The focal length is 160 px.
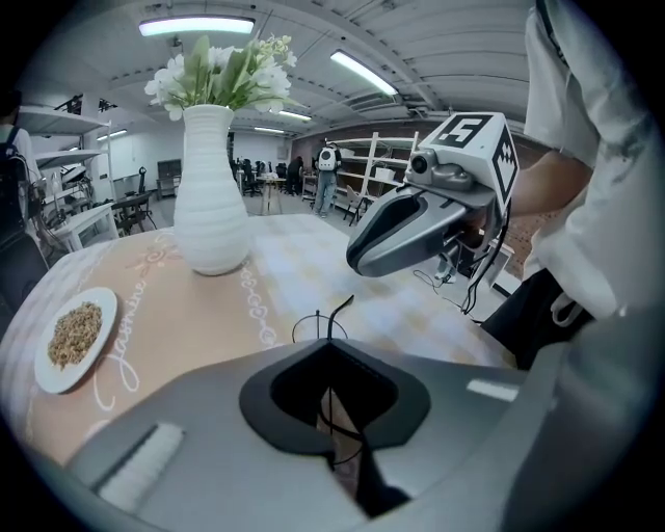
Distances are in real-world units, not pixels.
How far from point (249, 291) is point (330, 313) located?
0.101 metres

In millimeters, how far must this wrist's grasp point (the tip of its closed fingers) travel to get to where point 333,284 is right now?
108

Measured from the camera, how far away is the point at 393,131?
2907 millimetres

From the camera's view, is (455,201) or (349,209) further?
(349,209)

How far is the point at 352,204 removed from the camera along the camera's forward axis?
352.0 centimetres

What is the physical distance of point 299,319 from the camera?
0.157 meters

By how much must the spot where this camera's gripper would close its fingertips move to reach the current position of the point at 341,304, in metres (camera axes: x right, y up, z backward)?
(0.009, 0.001, -0.074)

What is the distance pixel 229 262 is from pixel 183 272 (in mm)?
79

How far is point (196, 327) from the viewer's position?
0.398 ft

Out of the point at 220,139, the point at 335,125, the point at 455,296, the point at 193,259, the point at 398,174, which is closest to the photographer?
the point at 220,139

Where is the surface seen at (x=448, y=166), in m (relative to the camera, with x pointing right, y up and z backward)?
(0.110, 0.086, -0.108)

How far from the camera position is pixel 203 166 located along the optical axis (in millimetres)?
126

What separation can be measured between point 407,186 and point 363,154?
14.706 feet

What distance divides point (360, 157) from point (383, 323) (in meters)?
4.183

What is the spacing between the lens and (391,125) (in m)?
2.886

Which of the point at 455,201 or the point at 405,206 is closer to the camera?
the point at 455,201

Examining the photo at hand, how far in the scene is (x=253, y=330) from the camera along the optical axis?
13.5 centimetres

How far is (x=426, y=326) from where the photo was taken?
0.169 m

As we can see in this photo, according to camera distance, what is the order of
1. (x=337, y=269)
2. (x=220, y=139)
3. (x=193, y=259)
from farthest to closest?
(x=337, y=269) > (x=193, y=259) > (x=220, y=139)

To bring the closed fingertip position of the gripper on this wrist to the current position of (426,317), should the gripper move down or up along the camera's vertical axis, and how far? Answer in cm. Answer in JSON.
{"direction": "down", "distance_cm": 2.1}

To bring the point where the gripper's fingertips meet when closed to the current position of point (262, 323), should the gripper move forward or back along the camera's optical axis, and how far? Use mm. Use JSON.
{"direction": "forward", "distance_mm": 34}

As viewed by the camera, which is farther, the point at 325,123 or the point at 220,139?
the point at 325,123

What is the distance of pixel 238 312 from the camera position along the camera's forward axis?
14.9cm

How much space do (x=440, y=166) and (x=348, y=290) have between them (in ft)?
0.582

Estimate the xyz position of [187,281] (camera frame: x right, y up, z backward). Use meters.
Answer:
(-0.187, -0.026, -0.168)

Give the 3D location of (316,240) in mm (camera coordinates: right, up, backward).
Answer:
(-24, 46, -332)

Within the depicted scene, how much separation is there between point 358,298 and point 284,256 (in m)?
0.141
